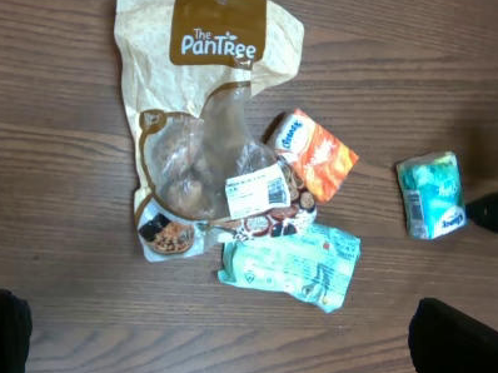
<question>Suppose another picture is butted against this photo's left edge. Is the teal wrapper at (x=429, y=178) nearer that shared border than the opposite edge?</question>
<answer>No.</answer>
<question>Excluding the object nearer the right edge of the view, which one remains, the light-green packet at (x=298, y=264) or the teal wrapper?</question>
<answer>The light-green packet.</answer>
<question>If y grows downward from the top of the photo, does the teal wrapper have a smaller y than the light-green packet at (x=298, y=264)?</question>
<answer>Yes.</answer>
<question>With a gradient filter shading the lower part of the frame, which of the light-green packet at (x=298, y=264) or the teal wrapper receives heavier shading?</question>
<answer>The light-green packet.</answer>
